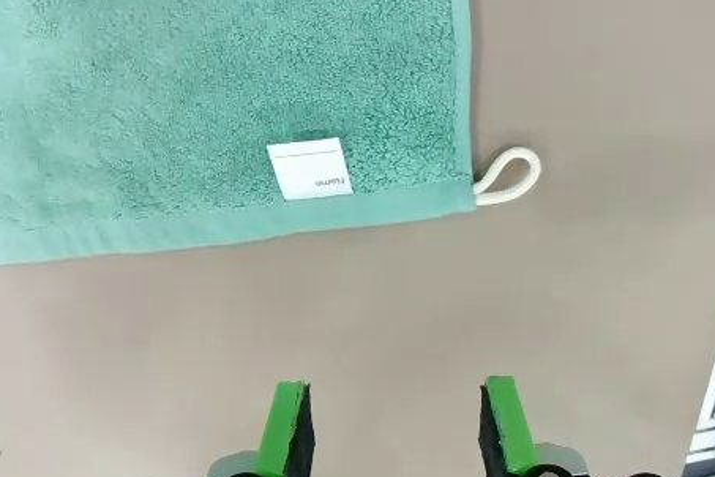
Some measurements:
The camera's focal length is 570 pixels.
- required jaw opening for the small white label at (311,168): 3.2 cm
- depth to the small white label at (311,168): 24.6 cm
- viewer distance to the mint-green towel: 21.9 cm
